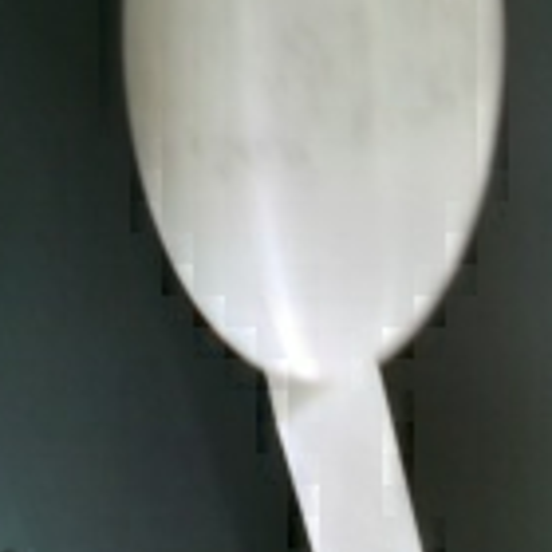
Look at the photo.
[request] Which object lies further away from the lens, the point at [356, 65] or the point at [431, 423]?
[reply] The point at [431, 423].
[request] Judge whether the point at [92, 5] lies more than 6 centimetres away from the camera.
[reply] Yes.
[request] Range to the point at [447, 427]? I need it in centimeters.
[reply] 16.1 centimetres.
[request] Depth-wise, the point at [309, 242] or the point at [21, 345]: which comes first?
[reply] The point at [309, 242].
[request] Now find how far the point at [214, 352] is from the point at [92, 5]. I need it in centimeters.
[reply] 5.1 centimetres.
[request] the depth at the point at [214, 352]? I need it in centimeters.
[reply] 14.5 centimetres.
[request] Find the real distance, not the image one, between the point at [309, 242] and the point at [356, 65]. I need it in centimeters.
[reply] 1.5 centimetres.
